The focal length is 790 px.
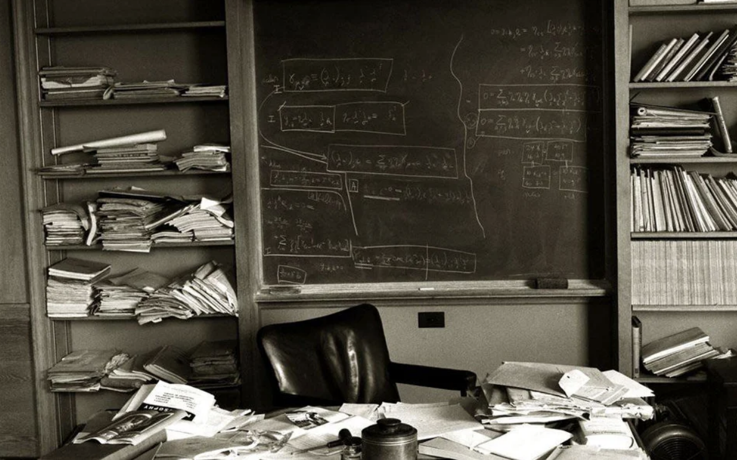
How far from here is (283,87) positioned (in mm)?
3859

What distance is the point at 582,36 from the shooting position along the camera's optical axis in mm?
3764

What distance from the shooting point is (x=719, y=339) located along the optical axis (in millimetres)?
3871

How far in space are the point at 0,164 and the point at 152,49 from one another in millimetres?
939

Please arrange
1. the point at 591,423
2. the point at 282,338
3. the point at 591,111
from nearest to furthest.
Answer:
the point at 591,423, the point at 282,338, the point at 591,111

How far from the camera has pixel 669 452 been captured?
3395mm

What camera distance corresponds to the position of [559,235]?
3.85 metres

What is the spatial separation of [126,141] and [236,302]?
96 centimetres

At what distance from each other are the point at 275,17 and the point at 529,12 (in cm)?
122

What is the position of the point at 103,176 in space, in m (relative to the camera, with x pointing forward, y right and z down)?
(3.89, -1.30, -0.26)

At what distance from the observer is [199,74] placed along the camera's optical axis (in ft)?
13.0

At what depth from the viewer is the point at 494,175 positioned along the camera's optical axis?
384cm

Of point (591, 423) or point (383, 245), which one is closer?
point (591, 423)

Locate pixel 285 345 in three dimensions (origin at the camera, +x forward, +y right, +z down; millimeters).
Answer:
(3174, -332, 463)

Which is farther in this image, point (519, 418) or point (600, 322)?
point (600, 322)

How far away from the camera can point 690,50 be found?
365 cm

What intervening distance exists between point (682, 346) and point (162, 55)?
287cm

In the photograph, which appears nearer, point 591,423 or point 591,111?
point 591,423

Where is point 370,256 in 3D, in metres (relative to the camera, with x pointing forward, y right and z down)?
(3.91, 0.01, 0.13)

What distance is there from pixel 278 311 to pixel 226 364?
0.36 meters

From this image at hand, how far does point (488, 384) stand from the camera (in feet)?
8.14

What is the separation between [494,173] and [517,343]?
2.73 ft

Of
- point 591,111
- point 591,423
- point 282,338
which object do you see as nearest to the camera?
point 591,423
